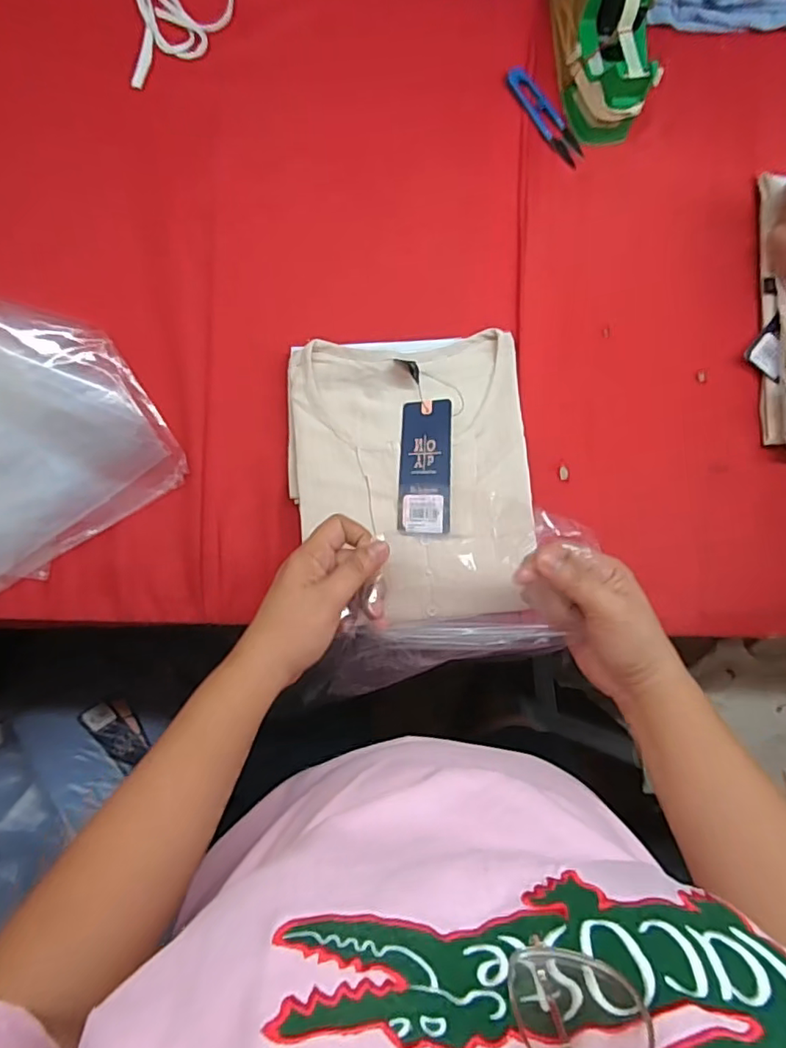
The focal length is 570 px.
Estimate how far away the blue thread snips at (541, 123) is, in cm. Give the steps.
Endpoints: (505, 74), (575, 164)
True size: about 10.9 cm
Size in pixels = sqrt((575 - 505)^2 + (164 - 74)^2) = 114 px
Depth = focal length * true size / size in pixels = 570 * 10.9 / 114 = 54.5 cm
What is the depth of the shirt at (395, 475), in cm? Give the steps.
Endpoints: (411, 342), (409, 624)
True size: about 24.8 cm
Size in pixels = sqrt((411 - 409)^2 + (624 - 342)^2) = 282 px
Depth = focal length * true size / size in pixels = 570 * 24.8 / 282 = 50.1 cm
